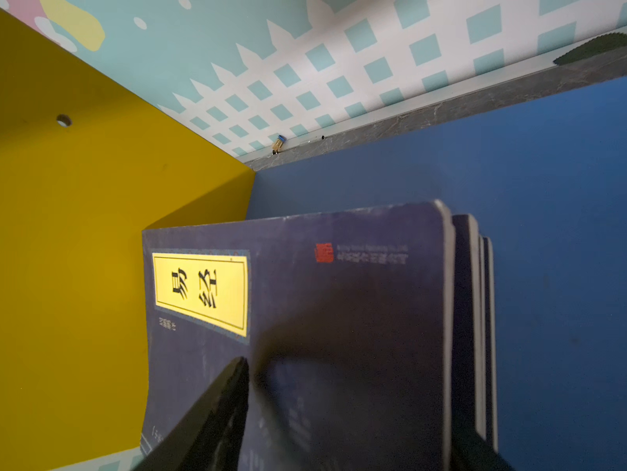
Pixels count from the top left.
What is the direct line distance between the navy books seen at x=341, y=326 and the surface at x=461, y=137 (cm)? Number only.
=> 12.1
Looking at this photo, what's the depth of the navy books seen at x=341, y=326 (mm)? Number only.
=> 72
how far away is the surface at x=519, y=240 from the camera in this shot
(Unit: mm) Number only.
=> 110
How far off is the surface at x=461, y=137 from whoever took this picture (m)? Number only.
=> 0.137
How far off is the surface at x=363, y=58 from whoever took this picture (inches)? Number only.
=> 12.9
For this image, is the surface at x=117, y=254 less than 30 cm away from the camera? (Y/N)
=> Y
